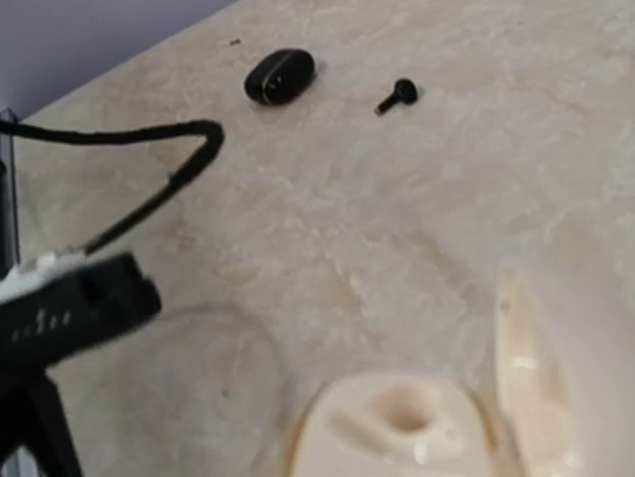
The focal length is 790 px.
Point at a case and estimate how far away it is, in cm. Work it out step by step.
Location: (278, 75)
Endpoints: (257, 101), (307, 52)
Size in pixels = sqrt((307 - 257)^2 + (101 - 52)^2) = 70 px
True size ≈ 5.4 cm
Distance = focal length * true size / size in pixels = 790 * 5.4 / 70 = 60.9 cm
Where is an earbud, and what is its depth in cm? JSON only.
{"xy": [396, 95], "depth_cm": 52.8}
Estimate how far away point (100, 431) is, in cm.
38.7
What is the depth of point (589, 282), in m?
0.36
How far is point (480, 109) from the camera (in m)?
0.49
